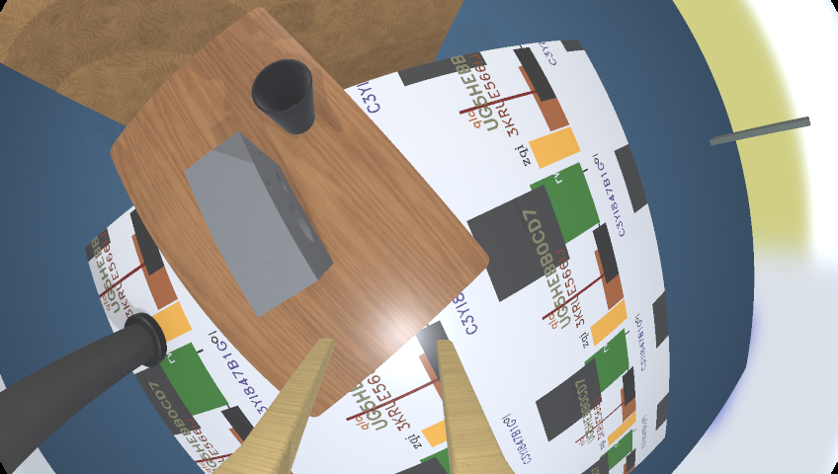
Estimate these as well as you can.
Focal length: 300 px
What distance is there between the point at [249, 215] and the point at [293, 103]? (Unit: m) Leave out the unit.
0.22
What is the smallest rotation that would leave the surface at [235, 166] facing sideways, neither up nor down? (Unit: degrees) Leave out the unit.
90
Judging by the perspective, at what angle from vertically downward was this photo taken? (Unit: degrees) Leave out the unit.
11
